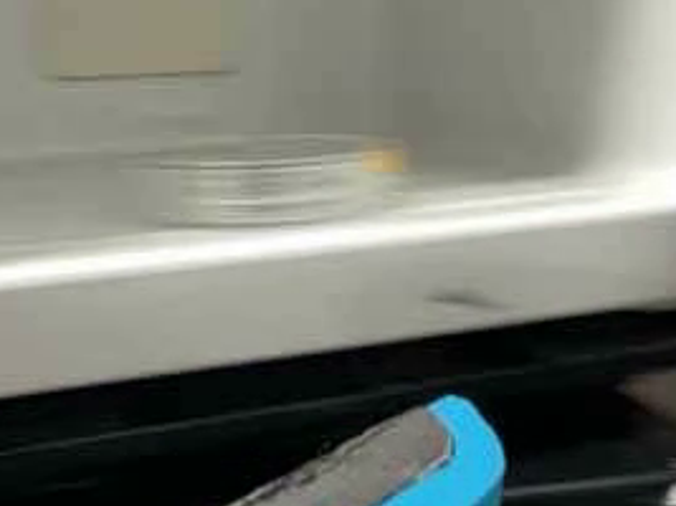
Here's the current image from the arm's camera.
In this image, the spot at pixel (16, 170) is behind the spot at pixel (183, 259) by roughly 25.2 centimetres.
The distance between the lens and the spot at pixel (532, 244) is 34.8 centimetres.
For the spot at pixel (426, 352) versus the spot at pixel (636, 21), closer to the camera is the spot at pixel (426, 352).
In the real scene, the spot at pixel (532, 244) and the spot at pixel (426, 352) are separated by 4.6 centimetres, point to point.
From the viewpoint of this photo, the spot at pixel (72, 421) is 31.5 centimetres away.
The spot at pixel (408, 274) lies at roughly 33.8 centimetres from the camera.
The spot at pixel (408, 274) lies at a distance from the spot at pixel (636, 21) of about 13.7 centimetres.
